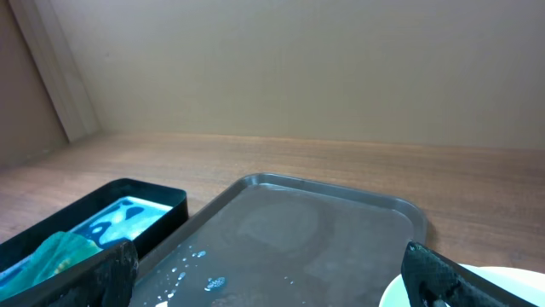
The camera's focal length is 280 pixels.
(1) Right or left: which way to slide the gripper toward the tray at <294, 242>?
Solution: right
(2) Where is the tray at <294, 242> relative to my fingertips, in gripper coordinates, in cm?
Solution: 3.0 cm to the right; 18.1 cm down; 20.3 cm forward
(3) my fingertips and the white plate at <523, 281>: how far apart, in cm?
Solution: 28.5 cm
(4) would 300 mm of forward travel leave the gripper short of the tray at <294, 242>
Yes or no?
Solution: no
